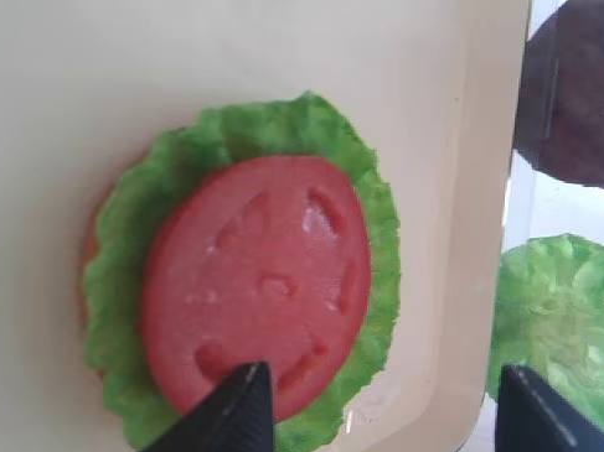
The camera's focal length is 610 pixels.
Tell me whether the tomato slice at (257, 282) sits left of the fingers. yes
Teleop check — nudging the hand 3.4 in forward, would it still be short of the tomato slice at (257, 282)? no
